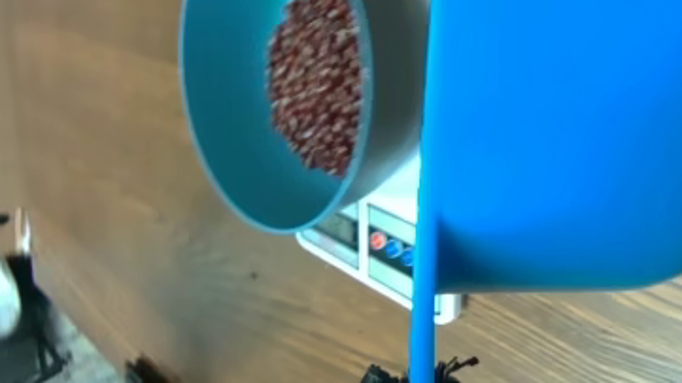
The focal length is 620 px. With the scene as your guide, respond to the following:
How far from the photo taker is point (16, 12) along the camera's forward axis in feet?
3.21

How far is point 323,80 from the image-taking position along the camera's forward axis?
354mm

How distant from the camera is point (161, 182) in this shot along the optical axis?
0.68m

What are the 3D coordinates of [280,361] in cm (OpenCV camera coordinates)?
(-5.0, 14.8, 54.7)

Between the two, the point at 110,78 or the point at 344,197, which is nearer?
the point at 344,197

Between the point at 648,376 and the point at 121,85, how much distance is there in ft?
2.04

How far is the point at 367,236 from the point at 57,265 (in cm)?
75.0

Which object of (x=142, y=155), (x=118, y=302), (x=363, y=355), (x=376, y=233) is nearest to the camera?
(x=376, y=233)

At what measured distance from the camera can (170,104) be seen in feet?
2.08

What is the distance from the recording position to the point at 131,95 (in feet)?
2.30

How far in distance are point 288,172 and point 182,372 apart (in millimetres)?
410

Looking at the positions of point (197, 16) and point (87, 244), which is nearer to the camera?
point (197, 16)

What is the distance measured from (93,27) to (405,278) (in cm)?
55.3

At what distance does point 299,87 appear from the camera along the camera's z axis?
37.1 centimetres

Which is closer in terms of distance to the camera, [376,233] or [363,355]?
[376,233]

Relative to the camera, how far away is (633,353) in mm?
292

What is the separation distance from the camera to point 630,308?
0.29 metres

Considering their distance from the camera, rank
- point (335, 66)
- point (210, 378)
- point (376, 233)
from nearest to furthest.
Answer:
point (335, 66), point (376, 233), point (210, 378)

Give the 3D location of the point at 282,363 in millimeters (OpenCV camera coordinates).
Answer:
(-48, 149, 545)

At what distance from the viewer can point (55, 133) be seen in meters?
0.91

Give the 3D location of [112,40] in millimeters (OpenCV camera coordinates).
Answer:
(-252, -170, 721)

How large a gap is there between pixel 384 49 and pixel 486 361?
206mm

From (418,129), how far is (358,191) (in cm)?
4.6
